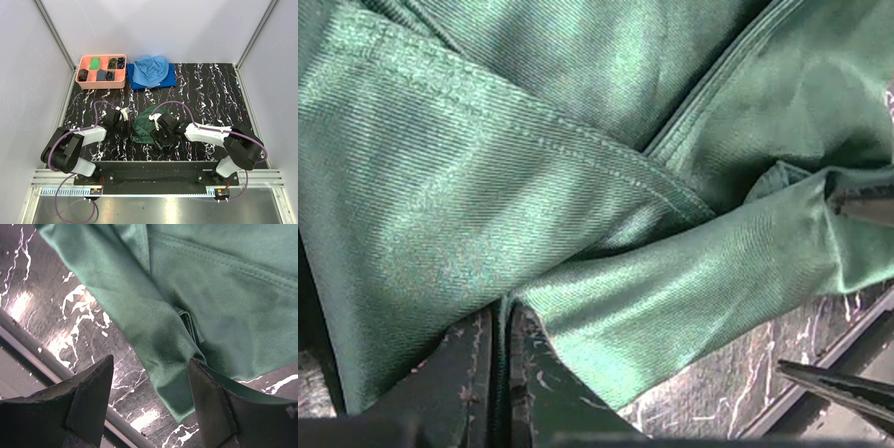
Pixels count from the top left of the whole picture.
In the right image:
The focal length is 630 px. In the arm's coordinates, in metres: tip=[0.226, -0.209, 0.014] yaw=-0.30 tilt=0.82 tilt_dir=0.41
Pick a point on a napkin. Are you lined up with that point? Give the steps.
Napkin: pixel (526, 37)
Spot straight below the gripper: (482, 304)
Offset right in the picture ≈ 0.012 m
Offset up in the picture ≈ 0.062 m
Picture right, in the arm's axes = (cos(yaw), sin(yaw)) = (cos(-0.30), sin(-0.30)) = (0.955, -0.296)
Picture up, in the arm's axes = (-sin(yaw), cos(yaw)) = (0.296, 0.955)
Move = offset right * picture right + offset up * picture up = 0.012 * (0.955, -0.296) + 0.062 * (0.296, 0.955) = (0.030, 0.056) m
Target = tip + move = (0.226, -0.209) + (0.030, 0.056) = (0.256, -0.153) m
Length of the move = sqrt(0.030^2 + 0.056^2) = 0.064 m
Lined up (within 0.02 m)? 0.064 >= 0.02, so no
